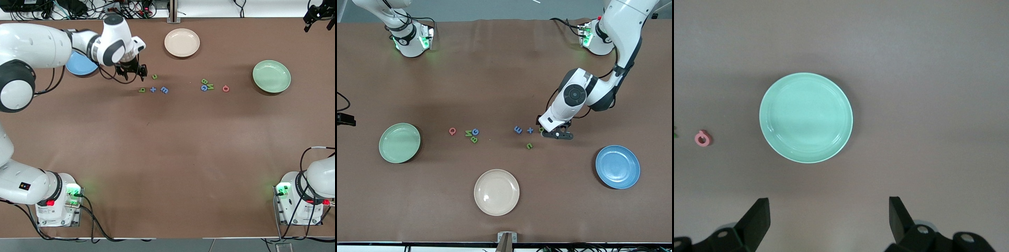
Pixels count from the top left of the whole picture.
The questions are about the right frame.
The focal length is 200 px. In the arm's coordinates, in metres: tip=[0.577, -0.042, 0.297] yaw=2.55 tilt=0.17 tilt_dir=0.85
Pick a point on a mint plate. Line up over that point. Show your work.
Mint plate: pixel (805, 117)
Going straight down, the gripper lands at: (838, 116)
Error right in the picture ≈ -0.073 m
Error up in the picture ≈ -0.002 m
Picture right, in the arm's axes = (cos(yaw), sin(yaw)) = (cos(2.55), sin(2.55)) = (-0.830, 0.558)
Picture up, in the arm's axes = (-sin(yaw), cos(yaw)) = (-0.558, -0.830)
Move = error right × picture right + error up × picture up = -0.073 × (-0.830, 0.558) + (-0.002) × (-0.558, -0.830) = (0.062, -0.039) m
Goal = tip + move = (0.577, -0.042) + (0.062, -0.039) = (0.639, -0.081) m
Length of the move = √(0.062² + (-0.039)²) = 0.073 m
Lined up to begin with (within 0.02 m)? 0.073 ≥ 0.02, so no
